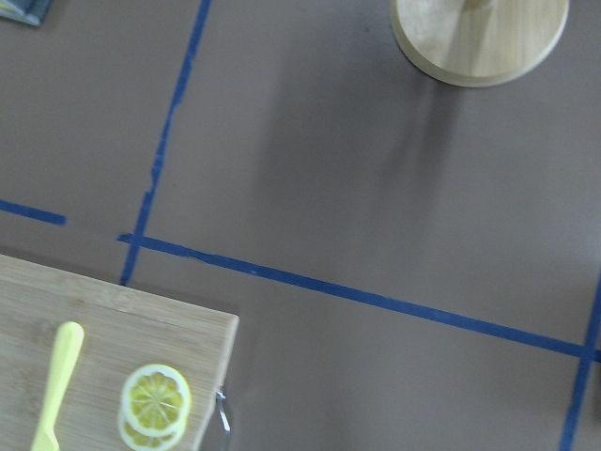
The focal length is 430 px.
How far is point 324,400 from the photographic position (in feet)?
1.221

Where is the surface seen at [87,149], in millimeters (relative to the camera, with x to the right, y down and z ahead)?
(-202, -70, 410)

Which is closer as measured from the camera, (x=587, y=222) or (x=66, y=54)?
(x=587, y=222)

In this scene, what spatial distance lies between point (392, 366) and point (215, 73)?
1.007ft

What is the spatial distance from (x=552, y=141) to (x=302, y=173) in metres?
0.216

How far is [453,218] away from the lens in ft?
1.227

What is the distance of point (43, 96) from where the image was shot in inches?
16.47

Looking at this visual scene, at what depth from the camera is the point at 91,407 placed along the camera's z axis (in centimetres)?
37.2

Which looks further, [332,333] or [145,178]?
[145,178]

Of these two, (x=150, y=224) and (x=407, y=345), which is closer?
(x=407, y=345)

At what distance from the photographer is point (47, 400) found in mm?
372

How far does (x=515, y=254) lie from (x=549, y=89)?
0.146 metres

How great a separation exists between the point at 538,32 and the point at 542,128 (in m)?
0.081

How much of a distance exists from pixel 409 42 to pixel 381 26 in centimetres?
3.4

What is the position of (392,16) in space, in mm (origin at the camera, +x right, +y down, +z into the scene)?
(81, -186, 388)

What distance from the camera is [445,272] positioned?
371mm

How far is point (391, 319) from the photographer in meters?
0.372

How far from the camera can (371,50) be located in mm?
392

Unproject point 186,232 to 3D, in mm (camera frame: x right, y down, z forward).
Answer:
(-105, 8, 395)

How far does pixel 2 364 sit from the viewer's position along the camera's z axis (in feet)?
1.256

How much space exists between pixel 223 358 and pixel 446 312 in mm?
194
